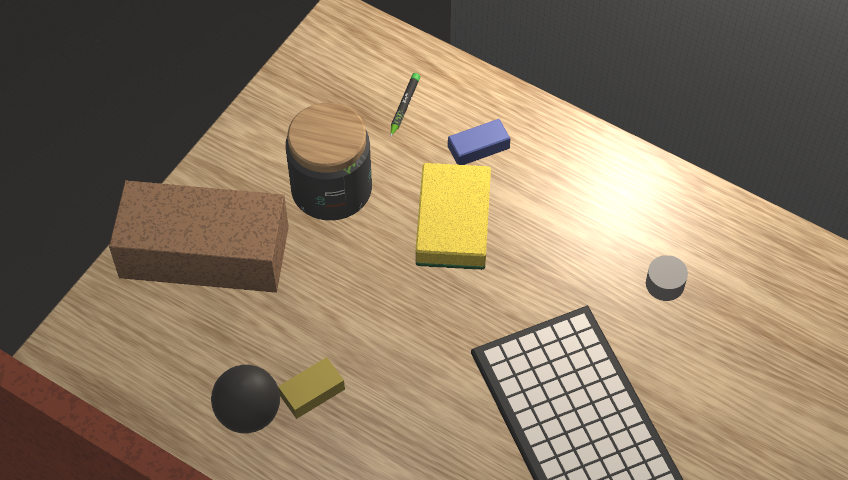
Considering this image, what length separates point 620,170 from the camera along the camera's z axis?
1.745 metres

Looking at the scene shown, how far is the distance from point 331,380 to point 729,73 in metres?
0.766

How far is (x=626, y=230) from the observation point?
5.593ft

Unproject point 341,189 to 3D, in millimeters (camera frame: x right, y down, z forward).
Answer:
(-85, -52, 1659)

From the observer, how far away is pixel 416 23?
3002 millimetres

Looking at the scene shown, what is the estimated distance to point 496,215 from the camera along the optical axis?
171.5cm

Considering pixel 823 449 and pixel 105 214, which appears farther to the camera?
pixel 105 214

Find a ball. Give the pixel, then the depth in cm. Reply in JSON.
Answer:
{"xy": [245, 399], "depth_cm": 153.1}

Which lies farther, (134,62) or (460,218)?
(134,62)

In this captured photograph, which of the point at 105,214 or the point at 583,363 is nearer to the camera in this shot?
the point at 583,363

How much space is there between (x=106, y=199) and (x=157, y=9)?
429 millimetres

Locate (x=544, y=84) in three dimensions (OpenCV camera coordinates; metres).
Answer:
(0.173, -0.223, 2.316)

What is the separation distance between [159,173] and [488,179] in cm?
124.3

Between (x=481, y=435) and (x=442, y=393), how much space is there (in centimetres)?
5.9

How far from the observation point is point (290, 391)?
5.192 feet

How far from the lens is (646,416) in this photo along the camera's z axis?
157.5cm

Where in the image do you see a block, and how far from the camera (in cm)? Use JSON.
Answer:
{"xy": [311, 387], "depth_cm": 158.5}

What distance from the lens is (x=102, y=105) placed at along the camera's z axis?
2904 mm

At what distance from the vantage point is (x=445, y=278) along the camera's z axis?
1.674 meters
